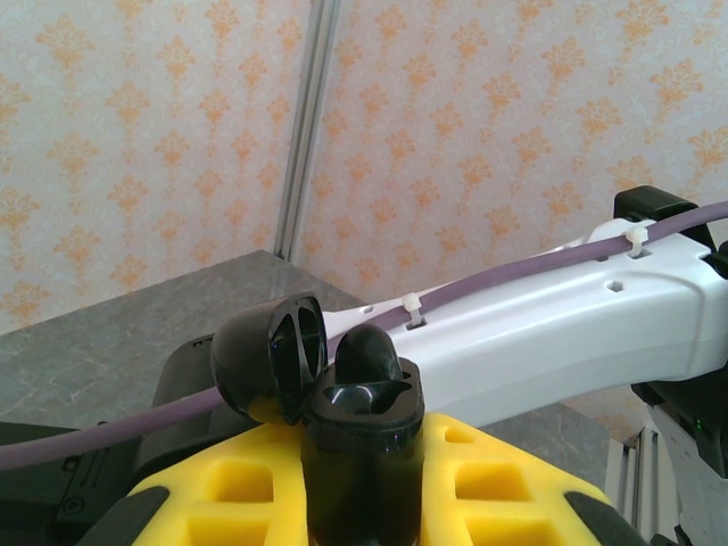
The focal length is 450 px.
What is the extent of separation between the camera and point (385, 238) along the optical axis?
85.0cm

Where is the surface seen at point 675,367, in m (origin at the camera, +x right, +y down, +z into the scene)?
(0.127, 0.038, 0.178)

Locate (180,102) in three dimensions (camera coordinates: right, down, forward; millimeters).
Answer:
(-258, -247, 643)

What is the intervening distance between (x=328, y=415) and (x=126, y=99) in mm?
640

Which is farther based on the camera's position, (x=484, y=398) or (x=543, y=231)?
(x=543, y=231)

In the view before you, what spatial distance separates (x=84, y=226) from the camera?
0.60 metres

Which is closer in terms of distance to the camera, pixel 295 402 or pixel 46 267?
pixel 295 402

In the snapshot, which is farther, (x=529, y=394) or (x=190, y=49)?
(x=190, y=49)

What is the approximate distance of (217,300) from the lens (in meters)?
0.73

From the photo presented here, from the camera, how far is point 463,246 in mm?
770

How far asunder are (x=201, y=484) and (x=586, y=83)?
0.71 meters

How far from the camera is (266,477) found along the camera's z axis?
0.07 metres

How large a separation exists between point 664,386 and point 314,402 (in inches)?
8.63

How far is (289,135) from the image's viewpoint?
86.4 cm

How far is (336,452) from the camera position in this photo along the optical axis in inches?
2.58

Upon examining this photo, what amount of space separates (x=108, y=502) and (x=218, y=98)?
2.104ft

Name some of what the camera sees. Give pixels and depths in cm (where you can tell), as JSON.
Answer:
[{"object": "purple cable", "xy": [511, 272]}, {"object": "black charging case", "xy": [363, 451], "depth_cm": 6.4}]

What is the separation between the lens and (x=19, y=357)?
0.53 meters
